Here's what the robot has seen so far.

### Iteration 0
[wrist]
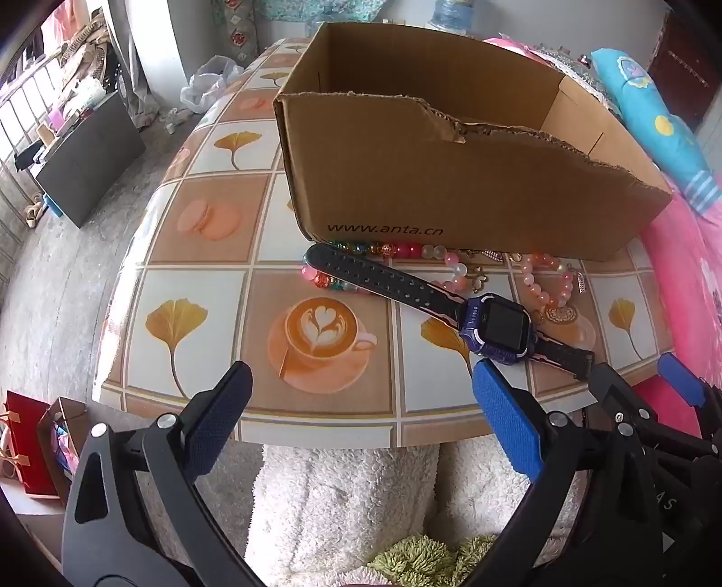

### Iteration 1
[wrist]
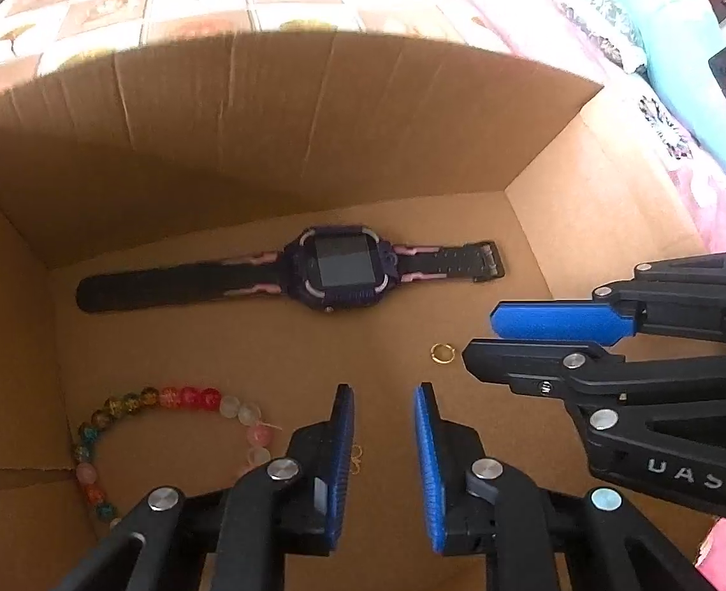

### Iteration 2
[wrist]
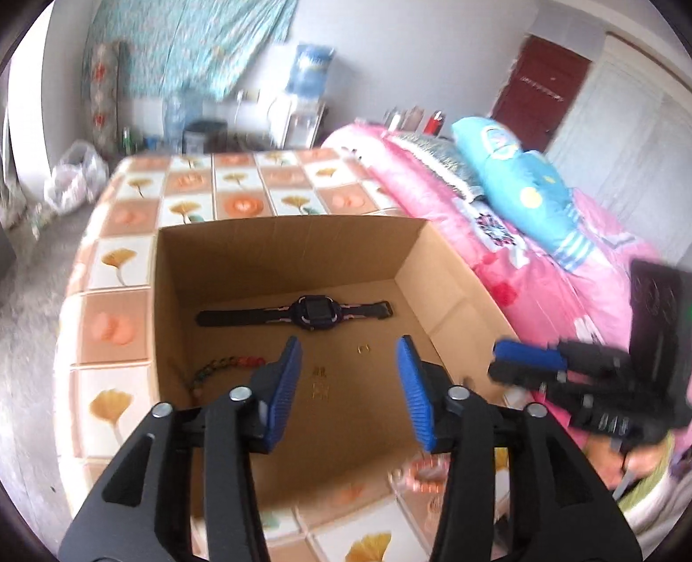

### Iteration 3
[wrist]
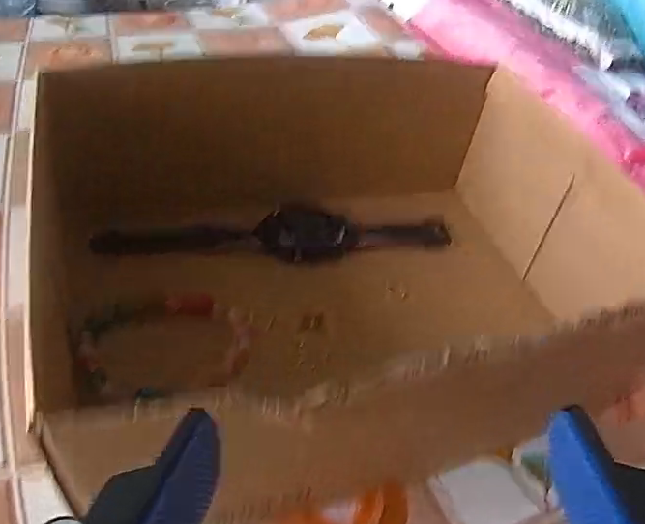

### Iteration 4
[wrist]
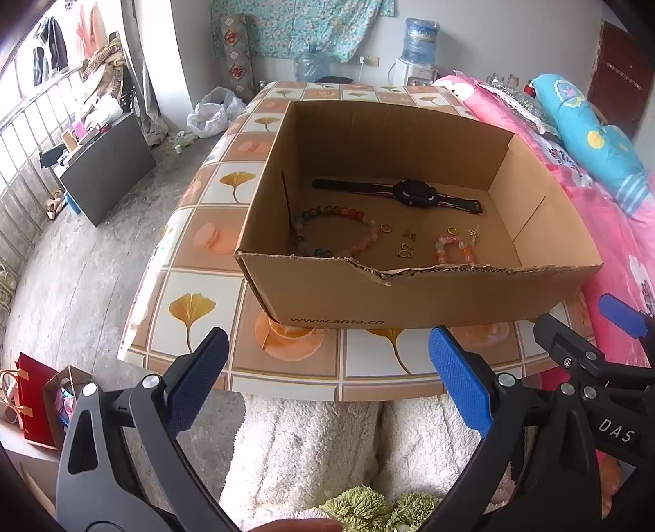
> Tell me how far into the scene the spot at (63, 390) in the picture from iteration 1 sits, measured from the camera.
roughly 139 millimeters
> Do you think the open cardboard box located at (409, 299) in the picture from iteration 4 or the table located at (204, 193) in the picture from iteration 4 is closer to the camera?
the open cardboard box
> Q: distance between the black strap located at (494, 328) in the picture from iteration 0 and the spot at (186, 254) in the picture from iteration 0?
roughly 229 millimeters
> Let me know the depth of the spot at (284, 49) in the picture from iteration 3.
roughly 628 millimeters
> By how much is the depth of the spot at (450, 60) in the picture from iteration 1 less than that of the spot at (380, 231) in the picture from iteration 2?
176 millimeters
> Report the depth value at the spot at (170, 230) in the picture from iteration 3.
roughly 376 millimeters
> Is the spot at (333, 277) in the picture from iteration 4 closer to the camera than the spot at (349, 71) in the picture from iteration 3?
yes
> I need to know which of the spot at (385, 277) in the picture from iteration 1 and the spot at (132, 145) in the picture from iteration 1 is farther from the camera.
the spot at (385, 277) in the picture from iteration 1
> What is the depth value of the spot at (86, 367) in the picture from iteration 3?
roughly 288 millimeters
